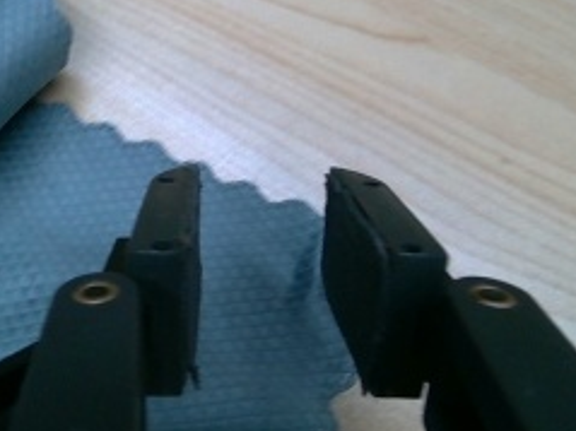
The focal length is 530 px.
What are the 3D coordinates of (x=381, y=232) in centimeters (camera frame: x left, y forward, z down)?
(-1.3, 7.9, 0.2)

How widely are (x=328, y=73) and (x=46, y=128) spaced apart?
80 millimetres

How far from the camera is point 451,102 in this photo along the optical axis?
156 millimetres

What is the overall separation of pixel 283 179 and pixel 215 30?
0.167 feet

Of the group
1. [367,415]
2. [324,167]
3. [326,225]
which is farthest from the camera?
[324,167]

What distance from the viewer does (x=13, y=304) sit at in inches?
3.74

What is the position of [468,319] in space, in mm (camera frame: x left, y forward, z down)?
(-22, 68, 13)

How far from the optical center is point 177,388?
0.07 meters

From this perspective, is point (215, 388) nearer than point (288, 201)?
Yes

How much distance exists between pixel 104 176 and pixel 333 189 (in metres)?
0.05

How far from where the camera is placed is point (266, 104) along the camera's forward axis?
0.480ft

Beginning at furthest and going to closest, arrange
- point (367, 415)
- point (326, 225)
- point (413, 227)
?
point (367, 415) → point (326, 225) → point (413, 227)

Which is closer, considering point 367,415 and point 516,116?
point 367,415

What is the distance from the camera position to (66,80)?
0.14 metres

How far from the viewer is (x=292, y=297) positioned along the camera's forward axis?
10.8cm

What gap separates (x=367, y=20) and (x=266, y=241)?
0.280 feet

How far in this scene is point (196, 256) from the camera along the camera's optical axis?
8.2 centimetres

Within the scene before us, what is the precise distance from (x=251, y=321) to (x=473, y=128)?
9.0 cm

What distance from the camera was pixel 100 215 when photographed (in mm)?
109

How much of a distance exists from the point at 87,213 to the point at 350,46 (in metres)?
0.09

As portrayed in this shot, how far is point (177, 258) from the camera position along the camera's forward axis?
71mm

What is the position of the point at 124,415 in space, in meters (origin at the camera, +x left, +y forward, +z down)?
(0.016, 0.049, 0.019)

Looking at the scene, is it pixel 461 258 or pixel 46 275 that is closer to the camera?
pixel 46 275
